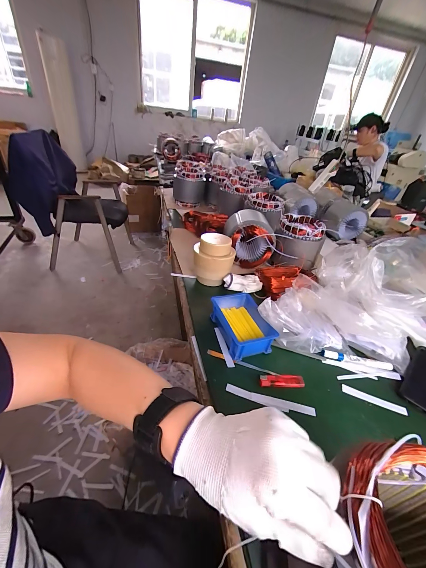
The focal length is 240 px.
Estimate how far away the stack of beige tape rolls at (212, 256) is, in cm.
67.8
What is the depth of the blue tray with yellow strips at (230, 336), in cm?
53.5
